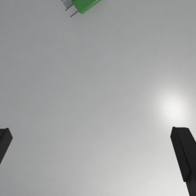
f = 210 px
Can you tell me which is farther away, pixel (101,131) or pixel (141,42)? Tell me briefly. Looks like pixel (101,131).
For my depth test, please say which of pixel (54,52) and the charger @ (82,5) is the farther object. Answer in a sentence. That's pixel (54,52).
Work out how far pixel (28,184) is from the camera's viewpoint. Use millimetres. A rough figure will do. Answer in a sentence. The depth is 708 millimetres.
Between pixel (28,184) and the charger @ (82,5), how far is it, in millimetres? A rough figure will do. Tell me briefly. Roughly 615 millimetres.
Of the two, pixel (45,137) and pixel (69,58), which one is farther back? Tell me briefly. Farther: pixel (45,137)
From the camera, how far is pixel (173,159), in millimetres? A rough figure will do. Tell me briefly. Depth: 598 millimetres.
